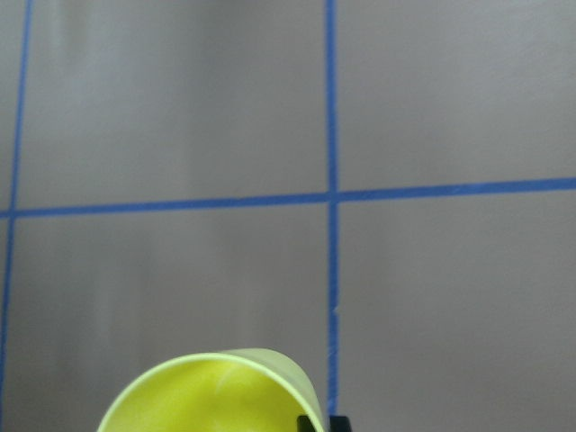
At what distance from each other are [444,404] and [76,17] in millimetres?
587

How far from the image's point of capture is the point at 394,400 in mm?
363

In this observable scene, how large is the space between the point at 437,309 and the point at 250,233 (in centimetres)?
18.8

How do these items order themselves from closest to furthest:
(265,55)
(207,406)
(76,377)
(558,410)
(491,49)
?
1. (207,406)
2. (558,410)
3. (491,49)
4. (265,55)
5. (76,377)

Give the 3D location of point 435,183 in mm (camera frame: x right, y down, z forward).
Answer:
(131, -28, 371)

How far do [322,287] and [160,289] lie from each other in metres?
0.176

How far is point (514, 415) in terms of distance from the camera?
1.103ft

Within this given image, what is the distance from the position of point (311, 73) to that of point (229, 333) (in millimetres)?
272

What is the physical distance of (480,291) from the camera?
1.154 ft

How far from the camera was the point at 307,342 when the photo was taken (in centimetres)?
39.1

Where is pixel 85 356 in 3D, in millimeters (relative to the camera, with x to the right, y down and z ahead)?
(-227, 159, 463)

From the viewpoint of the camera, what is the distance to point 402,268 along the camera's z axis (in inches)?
14.63

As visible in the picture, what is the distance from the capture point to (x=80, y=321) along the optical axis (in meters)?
0.469

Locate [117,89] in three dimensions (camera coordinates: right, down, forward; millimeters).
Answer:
(-199, -146, 483)

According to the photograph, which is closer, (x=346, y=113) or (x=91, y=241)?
(x=346, y=113)

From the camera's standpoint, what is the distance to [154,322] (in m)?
0.441

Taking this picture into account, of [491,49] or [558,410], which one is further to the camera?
[491,49]

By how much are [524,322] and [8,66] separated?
65.7 centimetres

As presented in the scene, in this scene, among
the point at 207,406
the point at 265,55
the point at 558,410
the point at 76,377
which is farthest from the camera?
the point at 76,377

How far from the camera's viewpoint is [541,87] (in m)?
0.352

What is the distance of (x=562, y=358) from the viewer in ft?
1.084

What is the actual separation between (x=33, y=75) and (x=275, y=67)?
326 millimetres

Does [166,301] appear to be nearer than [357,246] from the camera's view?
No
